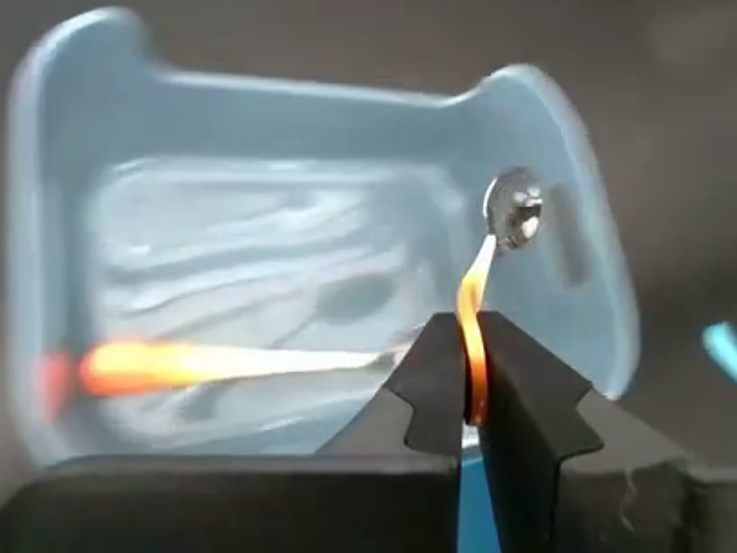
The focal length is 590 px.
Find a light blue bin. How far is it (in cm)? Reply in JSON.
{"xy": [245, 209], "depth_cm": 25.2}
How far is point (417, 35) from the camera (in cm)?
33.2
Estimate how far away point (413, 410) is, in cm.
6.8
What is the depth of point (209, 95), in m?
0.214
